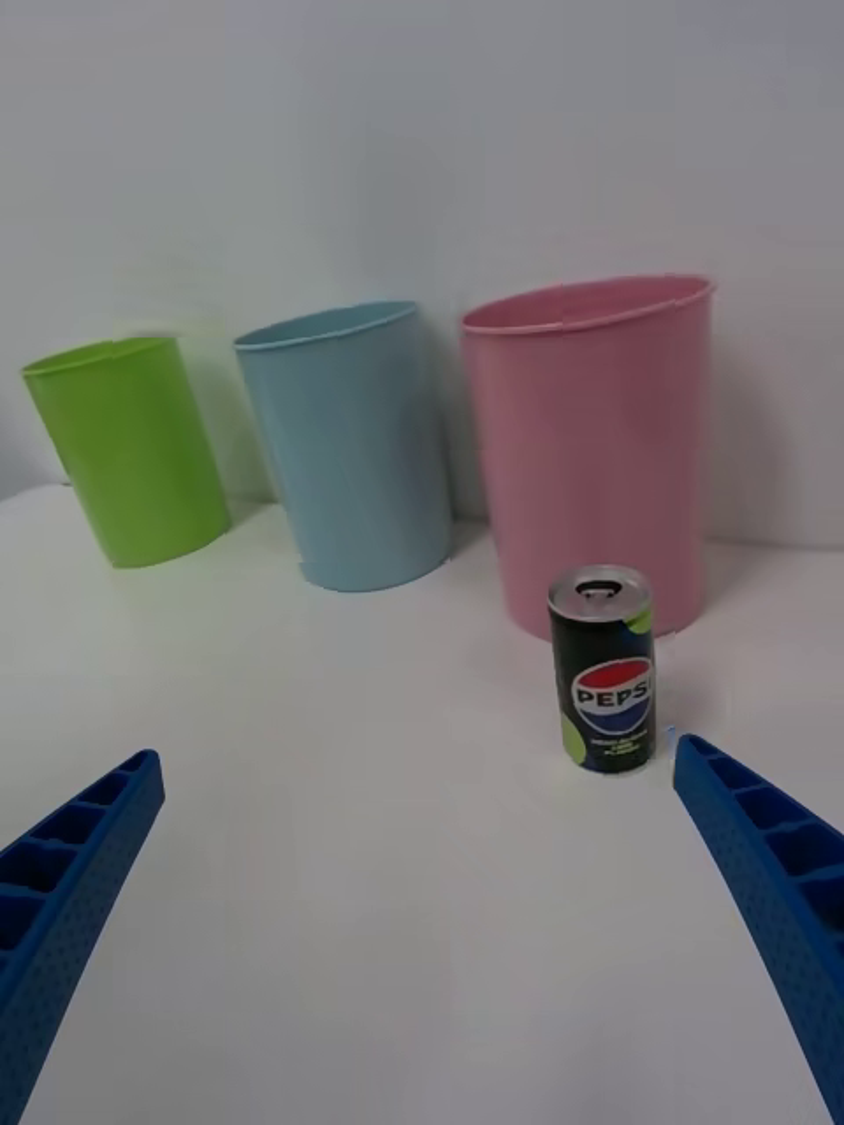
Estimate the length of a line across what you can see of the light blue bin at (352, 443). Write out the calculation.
True size ≈ 26.7 cm
Opposite edges: (324, 311), (400, 583)
Apparent size = √((400 − 324)² + (583 − 311)²) = 282 px
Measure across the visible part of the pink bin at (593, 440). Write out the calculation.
True size ≈ 14.2 cm
Opposite edges: (482, 460), (704, 454)
Apparent size = √((704 − 482)² + (460 − 454)²) = 222 px
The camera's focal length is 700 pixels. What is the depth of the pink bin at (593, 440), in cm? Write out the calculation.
Depth = focal length × true size / apparent size = 700 × 14.2 / 222 = 44.8 cm
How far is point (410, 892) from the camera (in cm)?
33.3
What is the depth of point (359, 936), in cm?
31.7
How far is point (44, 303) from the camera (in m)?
0.914
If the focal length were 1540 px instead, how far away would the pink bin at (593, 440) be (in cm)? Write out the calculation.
Depth = focal length × true size / apparent size = 1540 × 14.2 / 222 = 98.5 cm
